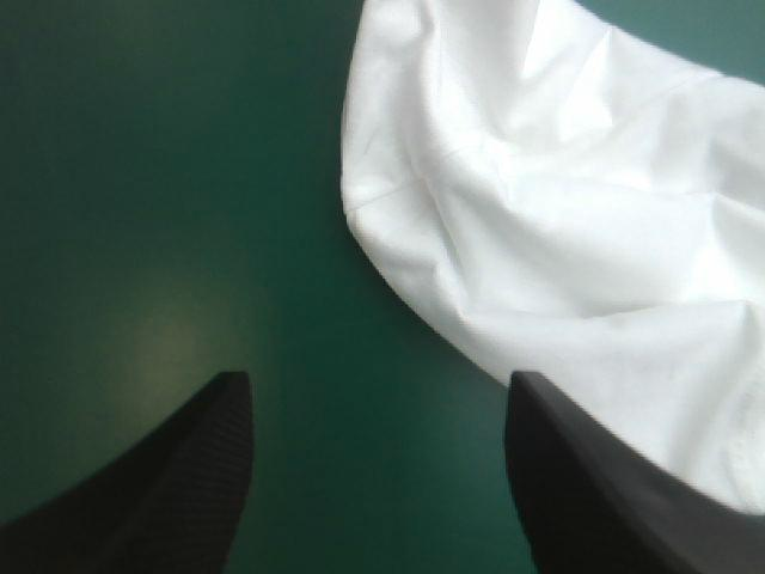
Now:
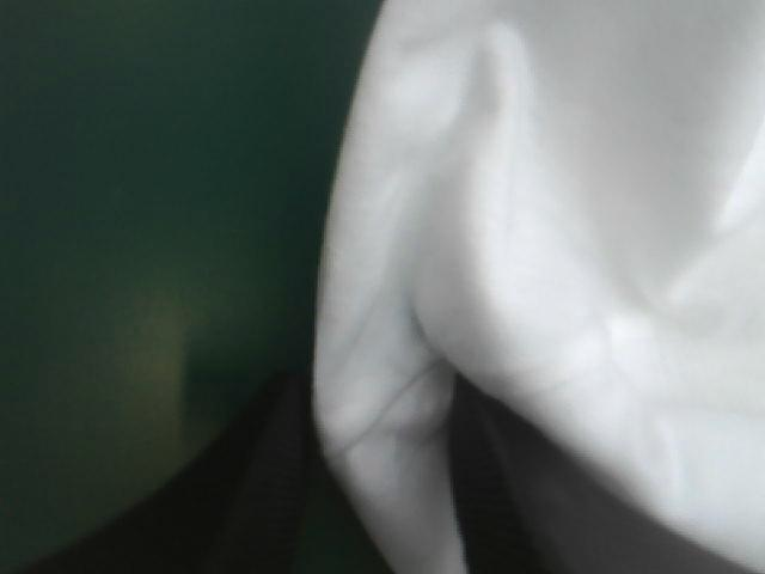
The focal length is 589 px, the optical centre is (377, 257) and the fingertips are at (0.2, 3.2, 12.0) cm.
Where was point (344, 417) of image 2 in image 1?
[357, 191]
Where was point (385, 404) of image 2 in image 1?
[381, 193]
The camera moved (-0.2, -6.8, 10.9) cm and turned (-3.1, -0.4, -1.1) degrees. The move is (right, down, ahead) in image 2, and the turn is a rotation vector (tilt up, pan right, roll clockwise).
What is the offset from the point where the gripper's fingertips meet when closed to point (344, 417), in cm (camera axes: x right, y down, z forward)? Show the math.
In image 1: (357, 191)
Lens distortion: small
Corrected for the turn = (357, 191) rotated by (3.1, 0.4, 1.1) degrees = (363, 158)
Shift in y = 158 − 417 = -259 px
Pixels from centre = 158 − 257 = -99 px
Depth = (focal length × move down − pixels from centre × move ahead) / shift = (589 × (-6.8) − (-99) × 10.9) / (-259) = (-4005.2 − (-1079.1)) / (-259) = -2926.1 / (-259) = 11.3 cm
Right of the camera = (x − centre x) × depth / focal length = (344 − 377) × 11.3 / 589 = -0.6 cm
Down from the camera = (y − centre y) × depth / focal length = (417 − 257) × 11.3 / 589 = 3.1 cm
Offset = (right, down, depth) − fingertips = (-0.6, 3.1, 11.3) − (0.2, 3.2, 12.0) = (-0.8, -0.1, -0.7) cm
Between the fingers? yes
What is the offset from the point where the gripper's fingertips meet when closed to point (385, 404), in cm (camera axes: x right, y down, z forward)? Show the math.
In image 1: (381, 193)
Lens distortion: small
Corrected for the turn = (381, 193) rotated by (3.1, 0.4, 1.1) degrees = (387, 161)
Shift in y = 161 − 404 = -243 px
Pixels from centre = 161 − 257 = -96 px
Depth = (focal length × move down − pixels from centre × move ahead) / shift = (589 × (-6.8) − (-96) × 10.9) / (-243) = (-4005.2 − (-1046.4)) / (-243) = -2958.8 / (-243) = 12.2 cm
Right of the camera = (x − centre x) × depth / focal length = (385 − 377) × 12.2 / 589 = 0.2 cm
Down from the camera = (y − centre y) × depth / focal length = (404 − 257) × 12.2 / 589 = 3.0 cm
Offset = (right, down, depth) − fingertips = (0.2, 3.0, 12.2) − (0.2, 3.2, 12.0) = (0.0, -0.2, 0.2) cm
Between the fingers? yes
